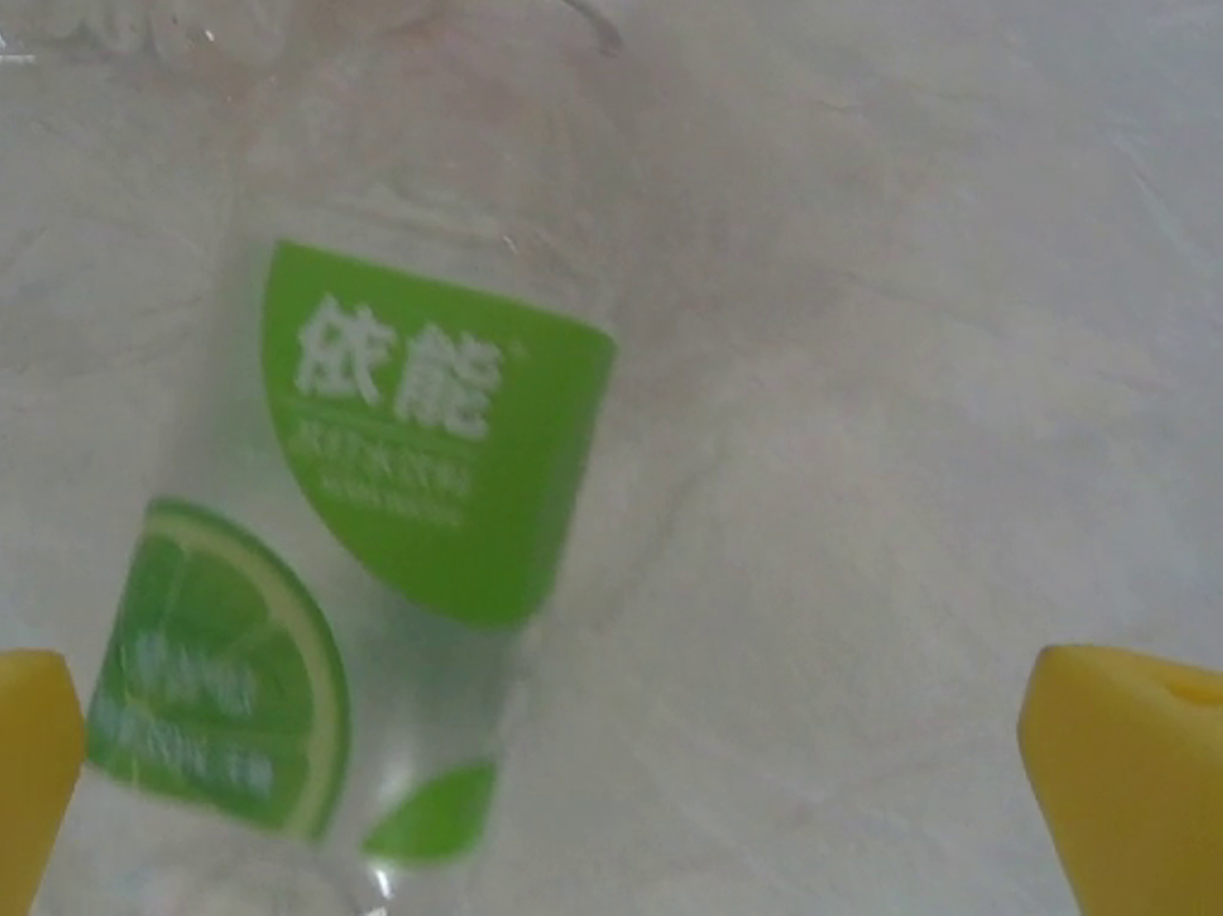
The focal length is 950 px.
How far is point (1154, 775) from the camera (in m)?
0.075
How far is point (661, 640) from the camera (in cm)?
16.7
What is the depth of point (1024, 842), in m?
0.159
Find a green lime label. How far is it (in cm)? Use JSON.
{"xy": [424, 460], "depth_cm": 11.6}
